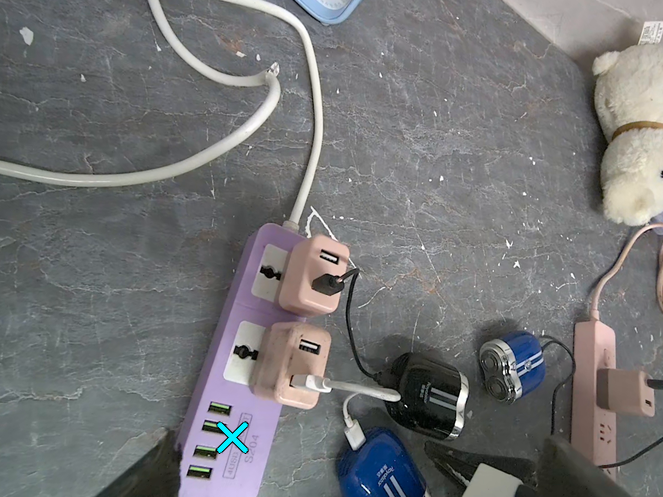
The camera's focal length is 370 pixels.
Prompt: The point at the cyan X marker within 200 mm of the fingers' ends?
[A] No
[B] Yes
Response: B

